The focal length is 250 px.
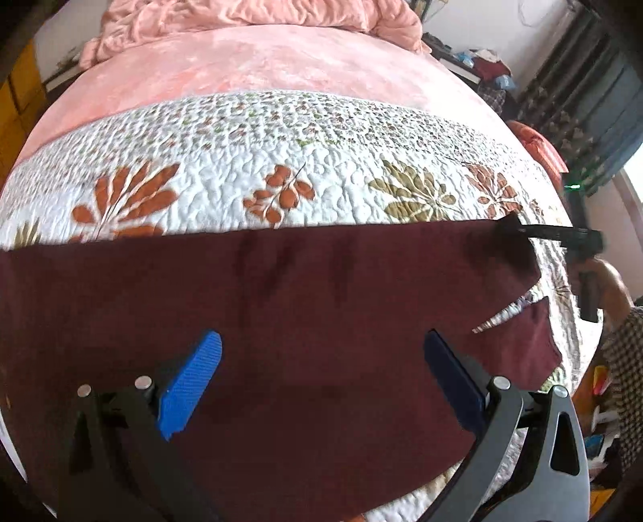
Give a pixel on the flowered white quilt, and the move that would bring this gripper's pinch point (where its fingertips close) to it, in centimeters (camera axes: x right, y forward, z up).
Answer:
(225, 160), offset (-11.4, 12.4, 15.6)

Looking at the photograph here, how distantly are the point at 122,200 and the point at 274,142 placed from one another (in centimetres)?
20.0

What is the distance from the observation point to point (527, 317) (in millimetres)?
268

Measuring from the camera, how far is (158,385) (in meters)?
0.064

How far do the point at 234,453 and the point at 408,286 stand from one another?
22.0cm

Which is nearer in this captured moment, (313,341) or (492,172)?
(313,341)

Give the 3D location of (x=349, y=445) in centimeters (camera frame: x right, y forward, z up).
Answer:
(2.1, 16.5, -15.1)

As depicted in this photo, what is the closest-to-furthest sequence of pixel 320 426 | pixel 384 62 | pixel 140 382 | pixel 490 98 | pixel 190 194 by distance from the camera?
1. pixel 140 382
2. pixel 320 426
3. pixel 190 194
4. pixel 384 62
5. pixel 490 98

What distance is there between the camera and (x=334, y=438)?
0.165 metres

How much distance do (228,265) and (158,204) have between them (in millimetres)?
113

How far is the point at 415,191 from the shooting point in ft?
1.001

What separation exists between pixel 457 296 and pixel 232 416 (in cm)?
25.4

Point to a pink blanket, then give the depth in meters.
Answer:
[261, 60], 0.407 meters

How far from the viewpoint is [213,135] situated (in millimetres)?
268

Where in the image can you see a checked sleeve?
(631, 353)

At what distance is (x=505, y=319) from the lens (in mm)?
259

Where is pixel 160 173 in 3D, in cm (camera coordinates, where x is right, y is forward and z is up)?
(-19.0, 22.9, 10.6)

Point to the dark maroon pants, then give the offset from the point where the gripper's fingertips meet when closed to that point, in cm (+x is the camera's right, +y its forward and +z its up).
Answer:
(281, 321), offset (-3.4, 6.3, -1.1)

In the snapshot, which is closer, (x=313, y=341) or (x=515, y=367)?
(x=313, y=341)

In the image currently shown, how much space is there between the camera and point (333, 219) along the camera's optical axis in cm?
25.3

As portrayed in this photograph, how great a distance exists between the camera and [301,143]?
11.41 inches
